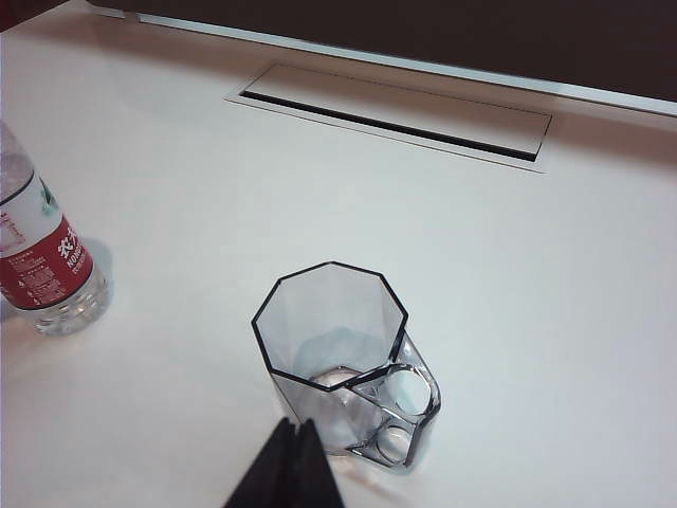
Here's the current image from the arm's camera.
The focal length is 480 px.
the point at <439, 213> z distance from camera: 45.3 centimeters
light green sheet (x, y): not found
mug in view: yes
